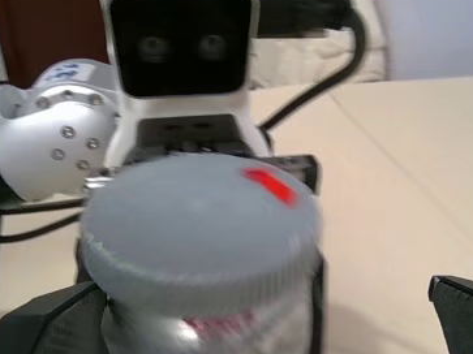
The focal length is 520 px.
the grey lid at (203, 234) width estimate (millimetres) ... 47
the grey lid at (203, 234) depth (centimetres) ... 10.1
